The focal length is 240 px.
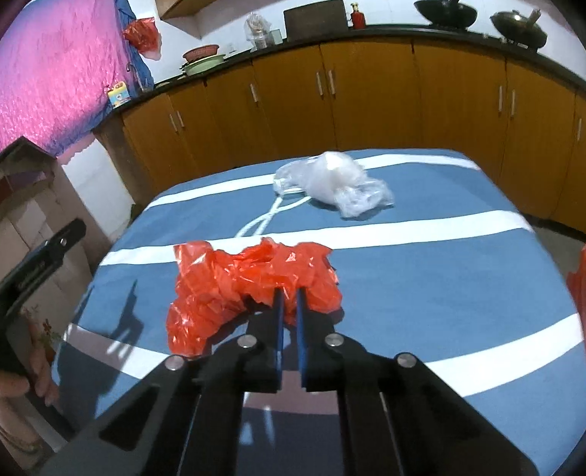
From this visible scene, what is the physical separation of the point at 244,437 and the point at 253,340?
8.6cm

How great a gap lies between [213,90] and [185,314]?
56.35 inches

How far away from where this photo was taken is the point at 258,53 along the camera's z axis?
0.859m

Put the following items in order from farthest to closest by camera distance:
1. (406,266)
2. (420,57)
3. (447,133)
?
1. (447,133)
2. (420,57)
3. (406,266)

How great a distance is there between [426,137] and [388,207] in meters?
0.820

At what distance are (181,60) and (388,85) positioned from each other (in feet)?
5.598

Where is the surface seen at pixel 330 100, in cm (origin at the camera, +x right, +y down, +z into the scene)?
(16.6, -60.4, 89.6)

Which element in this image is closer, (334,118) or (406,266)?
(406,266)

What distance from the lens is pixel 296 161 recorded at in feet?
0.841

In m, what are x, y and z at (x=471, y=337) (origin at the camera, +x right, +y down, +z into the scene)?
(0.119, 0.066, 0.111)

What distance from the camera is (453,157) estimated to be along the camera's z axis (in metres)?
0.272

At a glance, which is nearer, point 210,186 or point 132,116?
point 210,186

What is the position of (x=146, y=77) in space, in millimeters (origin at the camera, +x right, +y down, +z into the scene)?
(-1052, -1163, 1143)

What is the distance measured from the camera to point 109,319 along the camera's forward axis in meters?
0.185

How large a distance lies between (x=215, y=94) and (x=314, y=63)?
2.194 ft

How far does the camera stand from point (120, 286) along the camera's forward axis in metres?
0.221

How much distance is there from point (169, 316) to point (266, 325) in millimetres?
84

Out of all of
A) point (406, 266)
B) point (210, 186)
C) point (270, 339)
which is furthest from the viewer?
point (210, 186)

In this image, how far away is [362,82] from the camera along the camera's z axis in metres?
0.771

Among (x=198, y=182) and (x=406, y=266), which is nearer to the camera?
(x=406, y=266)

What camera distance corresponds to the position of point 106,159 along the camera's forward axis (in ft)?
3.869

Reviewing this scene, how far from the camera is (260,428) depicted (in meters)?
0.104

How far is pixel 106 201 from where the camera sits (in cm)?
126.5
